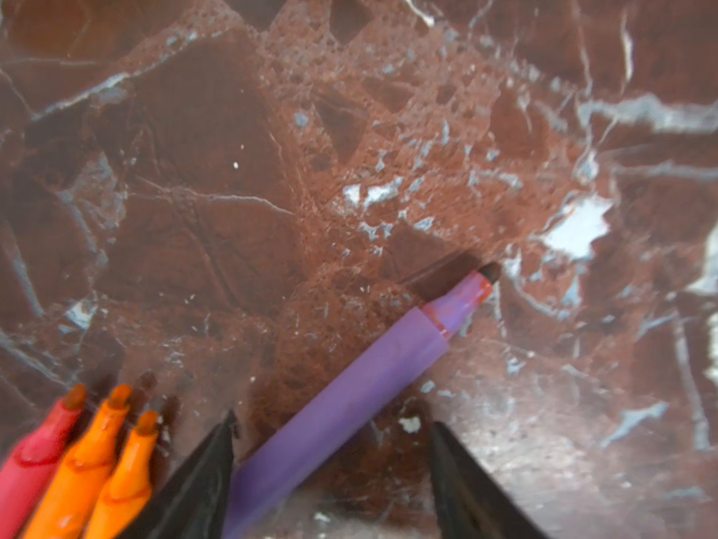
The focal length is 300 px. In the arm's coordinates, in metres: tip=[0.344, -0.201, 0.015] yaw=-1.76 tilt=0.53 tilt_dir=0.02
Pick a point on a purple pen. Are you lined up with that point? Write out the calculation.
Purple pen: at (408, 349)
Going straight down, the gripper lands at: (328, 443)
Error right in the image ≈ 0.024 m
Error up in the image ≈ 0.029 m
Image right, in the arm's axes = (cos(yaw), sin(yaw)) = (cos(-1.76), sin(-1.76)) = (-0.188, -0.982)
Image up, in the arm's axes = (-sin(yaw), cos(yaw)) = (0.982, -0.188)
Move = error right × image right + error up × image up = 0.024 × (-0.188, -0.982) + 0.029 × (0.982, -0.188) = (0.024, -0.029) m
Goal = tip + move = (0.344, -0.201) + (0.024, -0.029) = (0.368, -0.230) m
Length of the move = √(0.024² + (-0.029)²) = 0.038 m
Lined up (within 0.02 m)? 0.038 ≥ 0.02, so no
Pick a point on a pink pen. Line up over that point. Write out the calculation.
Pink pen: at (4, 506)
Going straight down, the gripper lands at: (328, 443)
Error right in the image ≈ -0.106 m
Error up in the image ≈ -0.021 m
Image right, in the arm's axes = (cos(yaw), sin(yaw)) = (cos(-1.76), sin(-1.76)) = (-0.188, -0.982)
Image up, in the arm's axes = (-sin(yaw), cos(yaw)) = (0.982, -0.188)
Move = error right × image right + error up × image up = -0.106 × (-0.188, -0.982) + (-0.021) × (0.982, -0.188) = (-0.001, 0.108) m
Goal = tip + move = (0.344, -0.201) + (-0.001, 0.108) = (0.343, -0.093) m
Length of the move = √((-0.001)² + 0.108²) = 0.108 m
Lined up before the move (within 0.02 m)? 0.108 ≥ 0.02, so no
